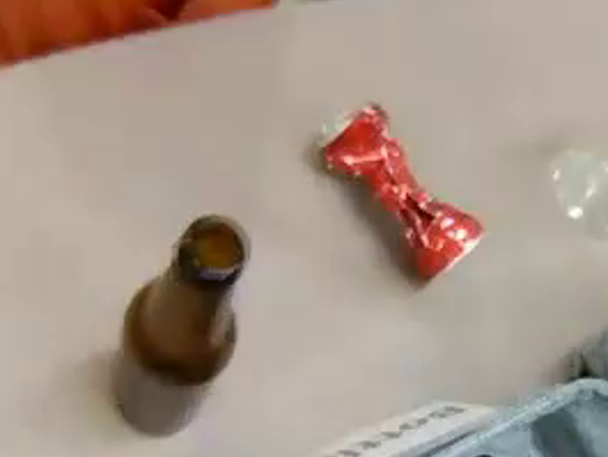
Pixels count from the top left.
[INFO] point 83,113 camera range (centimetres): 54.6
[INFO] farther target (point 237,214, point 549,407): point 237,214
[INFO] point 287,177 vs point 136,439 depth delta (centimetres): 10.6
[INFO] depth order point 505,370 vs point 141,455 - farther: point 505,370
[INFO] line length point 505,370 to point 136,439 (centimetres): 25.0
